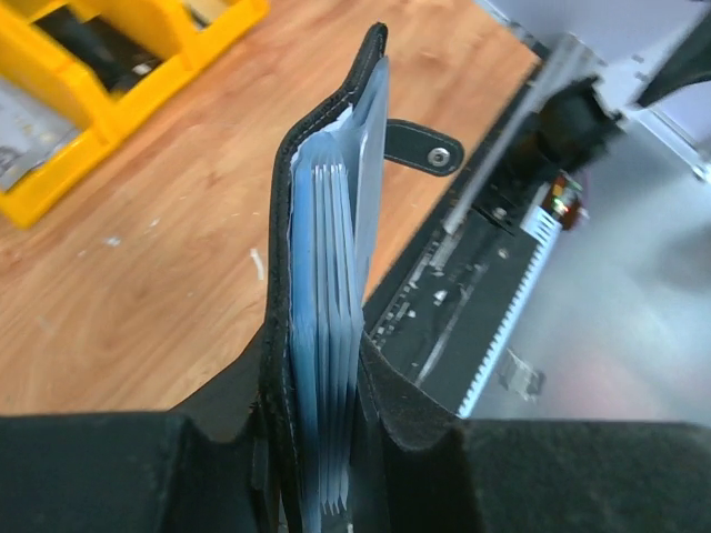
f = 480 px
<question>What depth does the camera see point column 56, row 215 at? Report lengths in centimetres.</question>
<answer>42</answer>
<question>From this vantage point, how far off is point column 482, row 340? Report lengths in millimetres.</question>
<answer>541</answer>
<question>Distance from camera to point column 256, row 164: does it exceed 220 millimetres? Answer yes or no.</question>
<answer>yes</answer>
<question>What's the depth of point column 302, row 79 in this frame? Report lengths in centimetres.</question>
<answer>57</answer>
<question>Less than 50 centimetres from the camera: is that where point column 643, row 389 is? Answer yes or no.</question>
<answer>no</answer>
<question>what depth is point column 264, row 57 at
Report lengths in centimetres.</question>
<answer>56</answer>
